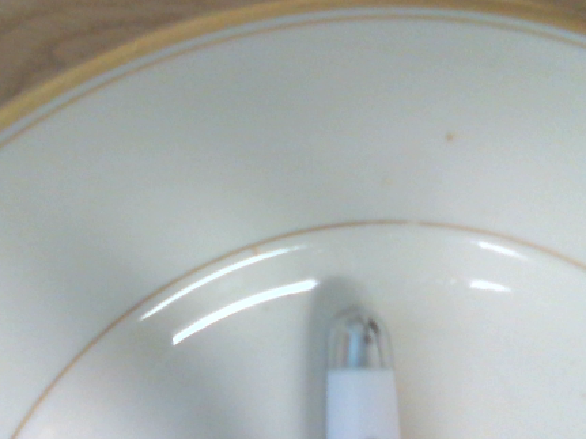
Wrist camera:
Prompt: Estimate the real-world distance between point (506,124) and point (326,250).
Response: 43 mm

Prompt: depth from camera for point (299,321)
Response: 167 mm

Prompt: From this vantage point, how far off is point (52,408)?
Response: 158 mm

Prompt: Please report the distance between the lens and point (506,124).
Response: 167 mm

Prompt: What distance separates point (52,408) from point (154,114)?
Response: 61 mm

